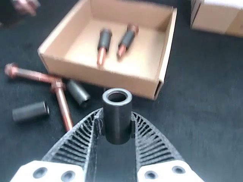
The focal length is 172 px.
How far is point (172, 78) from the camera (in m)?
0.25
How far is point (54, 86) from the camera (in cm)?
21.4
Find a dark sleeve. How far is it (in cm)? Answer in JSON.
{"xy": [117, 109], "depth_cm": 10.6}
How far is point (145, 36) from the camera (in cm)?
29.4
